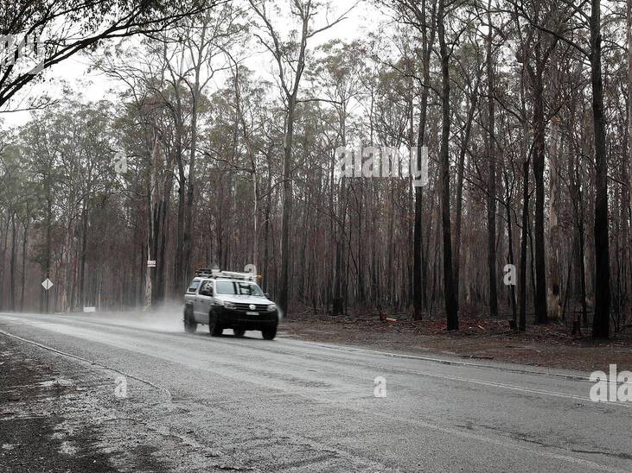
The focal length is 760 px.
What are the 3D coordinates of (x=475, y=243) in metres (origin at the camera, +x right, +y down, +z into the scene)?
(11.59, 0.54, 54.72)

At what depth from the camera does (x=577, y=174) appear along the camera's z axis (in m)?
32.1

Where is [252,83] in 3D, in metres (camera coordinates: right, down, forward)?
(-4.12, -9.96, 49.72)

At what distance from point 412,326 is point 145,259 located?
41910 millimetres

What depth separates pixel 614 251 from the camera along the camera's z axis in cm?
5063

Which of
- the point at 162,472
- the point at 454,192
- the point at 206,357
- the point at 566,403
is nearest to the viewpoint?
the point at 162,472

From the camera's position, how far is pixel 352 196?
180 feet

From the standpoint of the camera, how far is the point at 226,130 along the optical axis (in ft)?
170

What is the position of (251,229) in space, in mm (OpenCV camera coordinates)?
(-5091, -610, 61442)

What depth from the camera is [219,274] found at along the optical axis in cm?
2631

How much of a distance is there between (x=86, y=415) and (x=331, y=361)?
703 cm

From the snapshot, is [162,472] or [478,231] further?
[478,231]

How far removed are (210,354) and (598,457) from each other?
38.3 feet

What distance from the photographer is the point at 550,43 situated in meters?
28.0

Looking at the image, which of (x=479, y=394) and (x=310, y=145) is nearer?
(x=479, y=394)

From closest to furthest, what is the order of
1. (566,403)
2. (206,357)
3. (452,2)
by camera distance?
(566,403), (206,357), (452,2)

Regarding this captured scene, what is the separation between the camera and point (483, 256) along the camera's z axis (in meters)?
60.2

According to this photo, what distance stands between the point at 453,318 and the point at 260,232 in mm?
30604

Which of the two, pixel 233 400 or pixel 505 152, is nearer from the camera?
pixel 233 400

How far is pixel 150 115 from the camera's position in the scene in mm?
50020

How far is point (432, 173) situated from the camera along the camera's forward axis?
48.0m

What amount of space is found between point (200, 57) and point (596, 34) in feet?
95.4

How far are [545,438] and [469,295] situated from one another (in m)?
43.3
